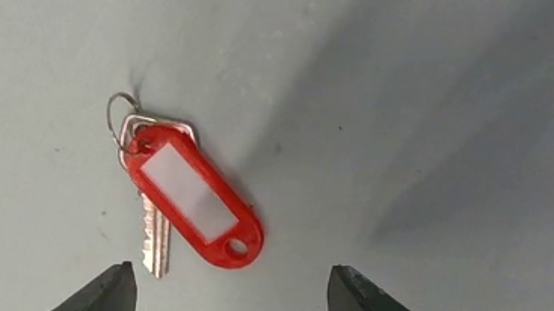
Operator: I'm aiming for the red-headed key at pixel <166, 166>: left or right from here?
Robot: left
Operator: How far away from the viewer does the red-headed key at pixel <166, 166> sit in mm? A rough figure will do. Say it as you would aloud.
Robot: one hundred sixty-eight millimetres
